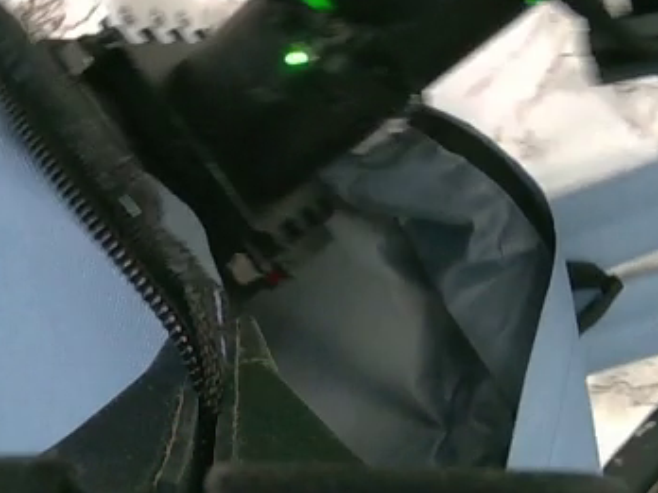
The surface at (101, 467) or the surface at (613, 359): which one is farther away from the camera?

The surface at (613, 359) is further away.

Which is nearest the camera out of the surface at (549, 350) and the surface at (441, 104)?

the surface at (549, 350)

Distance between the surface at (101, 467) and the surface at (441, 104) please

Roughly 363 mm.

Camera-to-surface at (445, 331) range?

Depth: 358 mm.

